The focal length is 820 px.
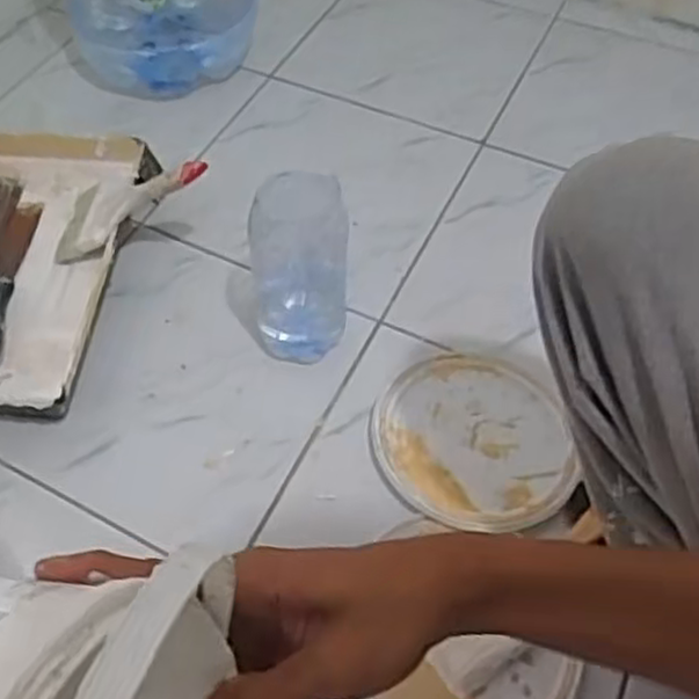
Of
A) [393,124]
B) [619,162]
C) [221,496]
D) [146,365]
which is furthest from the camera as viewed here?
[393,124]

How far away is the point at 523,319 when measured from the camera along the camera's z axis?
0.816 meters

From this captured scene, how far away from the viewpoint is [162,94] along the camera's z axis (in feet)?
3.210

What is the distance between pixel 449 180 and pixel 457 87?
0.535 feet

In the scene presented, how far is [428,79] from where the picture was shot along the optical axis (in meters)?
1.027

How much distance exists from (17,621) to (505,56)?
96.7 centimetres

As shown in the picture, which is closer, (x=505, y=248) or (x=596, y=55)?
(x=505, y=248)

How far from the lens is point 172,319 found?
0.824m

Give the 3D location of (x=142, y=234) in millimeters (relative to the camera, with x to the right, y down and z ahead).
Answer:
(-228, -126, 876)

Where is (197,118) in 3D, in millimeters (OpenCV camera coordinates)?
(-195, -296, 1012)

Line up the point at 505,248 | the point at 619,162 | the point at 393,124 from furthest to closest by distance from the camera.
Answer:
1. the point at 393,124
2. the point at 505,248
3. the point at 619,162

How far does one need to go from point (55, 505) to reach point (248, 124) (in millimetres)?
489

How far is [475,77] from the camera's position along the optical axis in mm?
1029

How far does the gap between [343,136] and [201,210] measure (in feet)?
0.650

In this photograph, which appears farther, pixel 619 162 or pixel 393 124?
pixel 393 124

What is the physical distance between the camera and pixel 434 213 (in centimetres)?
90.0

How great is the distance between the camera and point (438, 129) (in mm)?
977

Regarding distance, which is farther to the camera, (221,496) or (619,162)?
(221,496)

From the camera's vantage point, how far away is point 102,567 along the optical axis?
1.020 feet

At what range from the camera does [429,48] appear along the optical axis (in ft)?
3.497

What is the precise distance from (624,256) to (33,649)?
30.8 centimetres

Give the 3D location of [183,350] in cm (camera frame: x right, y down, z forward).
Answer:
(-16.3, 0.0, 79.7)

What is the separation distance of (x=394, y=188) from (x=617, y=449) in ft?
1.652
